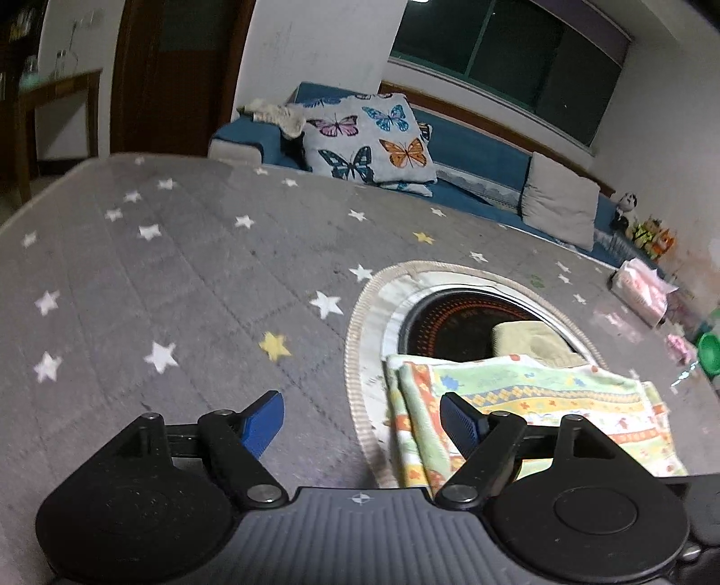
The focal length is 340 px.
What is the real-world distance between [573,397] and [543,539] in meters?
0.241

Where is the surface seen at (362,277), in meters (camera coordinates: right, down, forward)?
(0.000, -0.034, 0.295)

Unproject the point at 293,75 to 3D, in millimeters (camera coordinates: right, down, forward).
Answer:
(-361, -1268, 1409)

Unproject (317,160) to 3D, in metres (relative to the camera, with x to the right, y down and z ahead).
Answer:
(-0.175, -0.617, 1.221)

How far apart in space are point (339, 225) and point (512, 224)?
1.522 metres

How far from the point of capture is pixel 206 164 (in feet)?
1.335

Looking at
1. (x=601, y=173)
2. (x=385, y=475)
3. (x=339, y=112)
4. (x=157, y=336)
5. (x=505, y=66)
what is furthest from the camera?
(x=601, y=173)

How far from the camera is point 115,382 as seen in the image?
157 mm

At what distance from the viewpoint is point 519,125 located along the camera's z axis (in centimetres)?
201.4

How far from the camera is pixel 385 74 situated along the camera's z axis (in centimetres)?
174.3

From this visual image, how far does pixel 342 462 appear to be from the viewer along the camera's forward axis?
0.168m

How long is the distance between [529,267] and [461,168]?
1475 mm

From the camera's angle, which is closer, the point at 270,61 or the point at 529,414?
the point at 529,414

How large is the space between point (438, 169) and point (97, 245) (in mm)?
1701

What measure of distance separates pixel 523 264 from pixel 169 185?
478mm

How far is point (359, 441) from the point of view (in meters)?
0.181

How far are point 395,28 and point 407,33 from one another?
65.5 cm

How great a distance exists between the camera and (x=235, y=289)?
242 millimetres

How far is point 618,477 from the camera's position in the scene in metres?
0.050

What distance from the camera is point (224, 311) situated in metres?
0.223

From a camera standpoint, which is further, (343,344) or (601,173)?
(601,173)

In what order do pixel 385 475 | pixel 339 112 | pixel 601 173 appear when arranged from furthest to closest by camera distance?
pixel 601 173
pixel 339 112
pixel 385 475

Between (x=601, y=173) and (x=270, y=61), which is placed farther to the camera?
(x=601, y=173)
